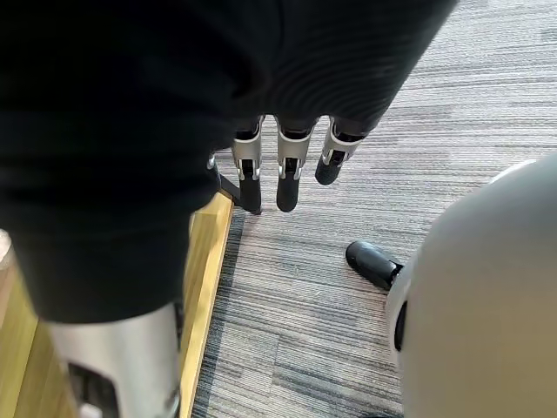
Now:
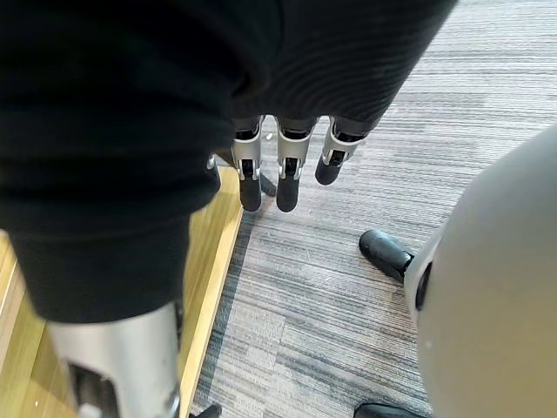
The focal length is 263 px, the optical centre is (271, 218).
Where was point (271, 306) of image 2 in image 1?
[263, 325]
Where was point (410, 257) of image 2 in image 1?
[396, 266]
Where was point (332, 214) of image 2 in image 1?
[317, 228]
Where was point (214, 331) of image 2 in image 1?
[206, 356]
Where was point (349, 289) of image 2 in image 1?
[340, 302]
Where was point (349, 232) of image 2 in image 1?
[335, 244]
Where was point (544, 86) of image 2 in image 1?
[505, 95]
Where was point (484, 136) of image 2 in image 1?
[454, 144]
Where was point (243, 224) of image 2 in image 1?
[229, 244]
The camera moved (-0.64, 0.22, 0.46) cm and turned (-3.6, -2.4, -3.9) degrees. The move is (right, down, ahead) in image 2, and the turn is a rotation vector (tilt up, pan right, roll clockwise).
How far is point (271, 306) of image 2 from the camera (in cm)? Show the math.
In image 1: (263, 325)
Lens distortion: small
Without the rotation = (263, 325) rotated by (3.6, 2.4, 3.9) degrees = (268, 306)
Parallax in x = 268 − 271 = -3 px, too small to triangulate
Depth ≈ 58.8 cm
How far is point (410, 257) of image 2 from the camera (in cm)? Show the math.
In image 1: (396, 266)
Lens distortion: small
Without the rotation = (396, 266) rotated by (3.6, 2.4, 3.9) degrees = (405, 259)
Parallax in x = 405 − 410 = -5 px, too small to triangulate
Depth ≈ 48.6 cm
